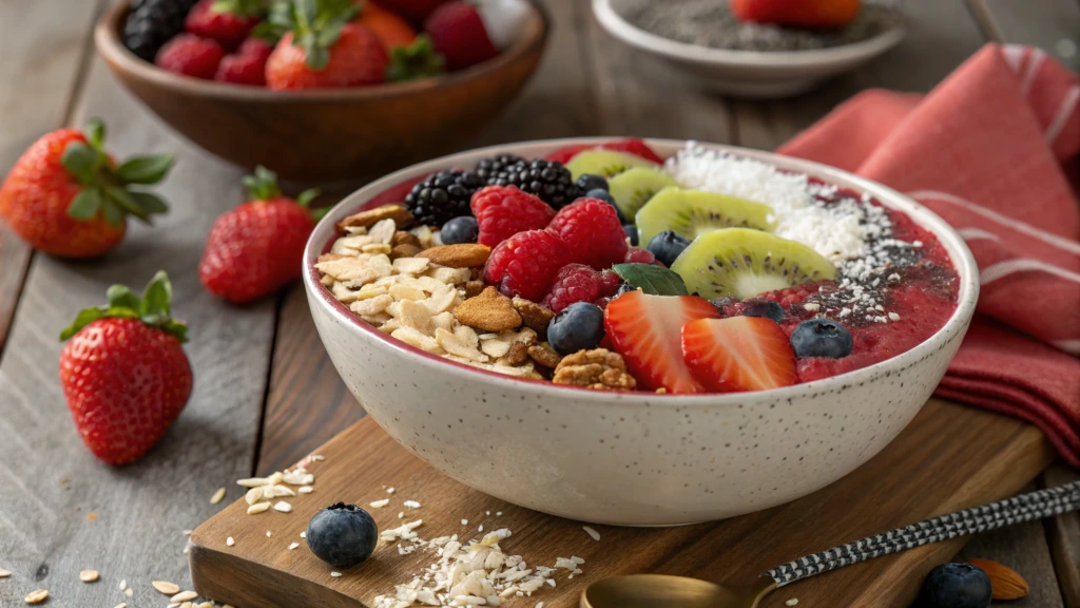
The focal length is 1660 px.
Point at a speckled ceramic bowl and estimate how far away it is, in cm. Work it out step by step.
Pixel: (633, 426)
Edge pixels: (347, 383), (913, 410)
Size in the image = sqrt((913 - 347)^2 + (410 - 383)^2) = 567 px
True size ≈ 13.0 cm
Distance from the camera = focal length * true size / size in the image = 1660 * 13.0 / 567 = 38.1 cm
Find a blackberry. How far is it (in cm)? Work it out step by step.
Pixel: (535, 178)
Edge pixels: (481, 162), (581, 191)
Size in the image = sqrt((581 - 481)^2 + (191 - 162)^2) = 104 px
True size ≈ 2.8 cm
Distance from the camera = focal length * true size / size in the image = 1660 * 2.8 / 104 = 44.7 cm
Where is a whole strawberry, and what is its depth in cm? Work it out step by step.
Pixel: (126, 372)
Edge pixels: (113, 462), (160, 271)
Size in the image = sqrt((160 - 113)^2 + (462 - 271)^2) = 197 px
True size ≈ 5.4 cm
Distance from the camera = focal length * true size / size in the image = 1660 * 5.4 / 197 = 45.5 cm
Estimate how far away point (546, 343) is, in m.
0.399
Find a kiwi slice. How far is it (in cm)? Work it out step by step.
Pixel: (748, 263)
Edge pixels: (672, 265), (829, 263)
Size in the image = sqrt((829 - 672)^2 + (265 - 263)^2) = 157 px
True size ≈ 4.1 cm
Distance from the camera = focal length * true size / size in the image = 1660 * 4.1 / 157 = 43.4 cm
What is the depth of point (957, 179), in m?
0.539
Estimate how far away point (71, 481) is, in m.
0.451
